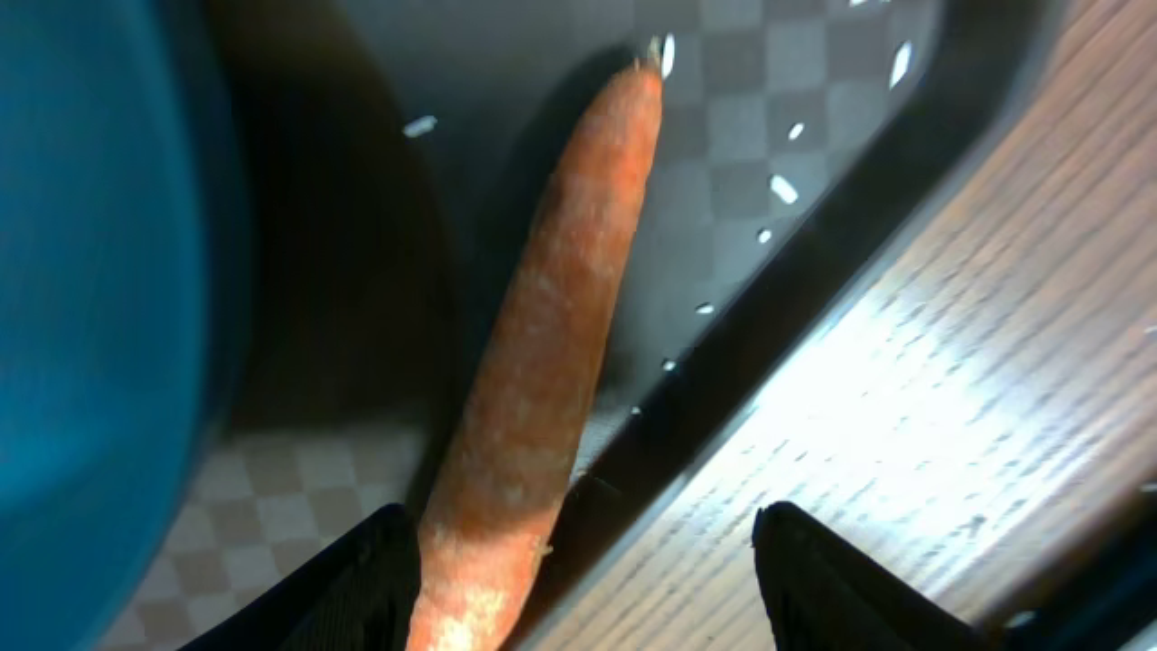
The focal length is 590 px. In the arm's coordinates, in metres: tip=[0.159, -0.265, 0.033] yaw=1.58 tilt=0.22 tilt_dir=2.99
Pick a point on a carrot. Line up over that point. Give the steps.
Carrot: at (503, 476)
Spot straight below the gripper: (574, 478)
Offset right in the picture: about -0.013 m
Offset up in the picture: about 0.002 m
Picture right, in the arm's axes = (cos(yaw), sin(yaw)) = (cos(1.58), sin(1.58)) = (-0.009, 1.000)
Picture up, in the arm's axes = (-sin(yaw), cos(yaw)) = (-1.000, -0.009)
Move = offset right * picture right + offset up * picture up = -0.013 * (-0.009, 1.000) + 0.002 * (-1.000, -0.009) = (-0.002, -0.013) m
New position = tip + move = (0.159, -0.265) + (-0.002, -0.013) = (0.157, -0.278) m
Distance to move = sqrt((-0.002)^2 + (-0.013)^2) = 0.013 m
Lined up before moving (within 0.02 m)? 0.013 < 0.02, so yes
